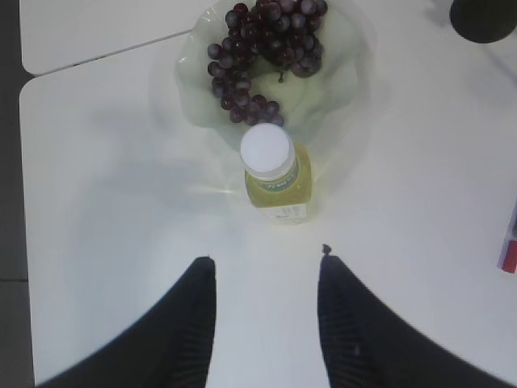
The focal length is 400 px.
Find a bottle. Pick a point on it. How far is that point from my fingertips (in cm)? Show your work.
Where the fingertips would meet: at (266, 285), depth ≈ 12.0 cm
Bottle: at (277, 163), depth ≈ 28.5 cm
Forward = object depth − fingertip depth = 28.5 − 12.0 = 16.5 cm
Right of the fingertips ≈ 1.1 cm
Down from the fingertips ≈ -4.4 cm
Total distance = √(forward² + right² + down²) = √(16.5² + 1.1² + (-4.4)²) = 17.1 cm
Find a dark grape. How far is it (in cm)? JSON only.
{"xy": [214, 50], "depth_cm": 48.5}
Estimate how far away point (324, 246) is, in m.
0.464
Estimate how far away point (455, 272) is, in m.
0.433
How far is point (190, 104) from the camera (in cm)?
49.8
